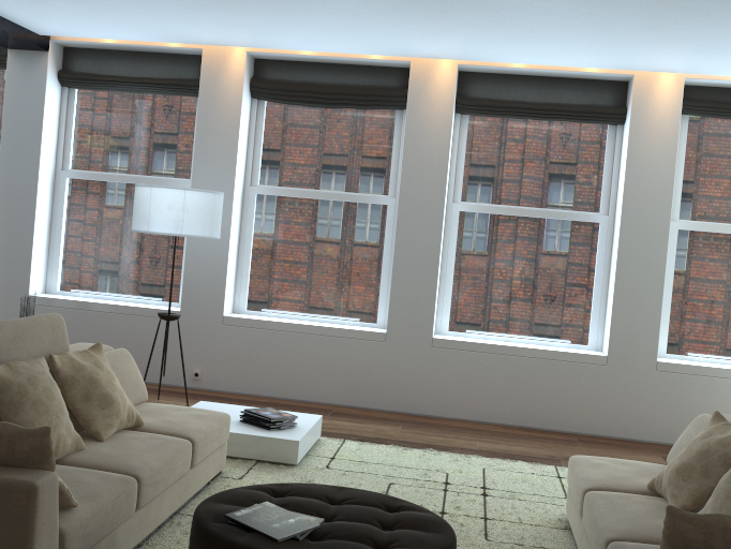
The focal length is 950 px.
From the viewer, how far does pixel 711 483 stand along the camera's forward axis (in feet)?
13.8

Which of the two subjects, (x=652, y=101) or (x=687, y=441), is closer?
(x=687, y=441)

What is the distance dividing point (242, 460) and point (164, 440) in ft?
4.24

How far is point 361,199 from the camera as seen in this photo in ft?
27.9

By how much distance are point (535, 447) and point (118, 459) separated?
393 centimetres

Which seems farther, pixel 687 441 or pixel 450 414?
pixel 450 414

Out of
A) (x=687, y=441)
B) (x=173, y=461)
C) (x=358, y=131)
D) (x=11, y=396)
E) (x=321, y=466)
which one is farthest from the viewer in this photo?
(x=358, y=131)

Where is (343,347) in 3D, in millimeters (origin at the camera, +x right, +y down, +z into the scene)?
(-192, 633, 8223)

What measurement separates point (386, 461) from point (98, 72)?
4714 mm

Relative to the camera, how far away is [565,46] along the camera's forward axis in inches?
275

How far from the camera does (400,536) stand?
363 cm

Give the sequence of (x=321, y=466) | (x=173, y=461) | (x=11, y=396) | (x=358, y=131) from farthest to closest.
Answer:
(x=358, y=131), (x=321, y=466), (x=173, y=461), (x=11, y=396)

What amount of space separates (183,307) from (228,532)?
5.04 m

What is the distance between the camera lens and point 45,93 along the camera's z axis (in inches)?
334

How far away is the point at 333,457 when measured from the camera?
628cm

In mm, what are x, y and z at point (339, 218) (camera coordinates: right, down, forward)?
(-237, -506, 8529)

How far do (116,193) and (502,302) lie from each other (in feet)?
12.1

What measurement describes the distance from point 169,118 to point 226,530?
5.87 metres

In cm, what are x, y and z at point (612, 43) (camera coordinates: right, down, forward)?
(175, -163, 677)

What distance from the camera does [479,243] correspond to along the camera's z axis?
840 cm

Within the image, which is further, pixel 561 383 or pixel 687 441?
pixel 561 383

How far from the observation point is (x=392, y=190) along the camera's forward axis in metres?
8.49

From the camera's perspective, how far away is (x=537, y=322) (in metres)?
8.36
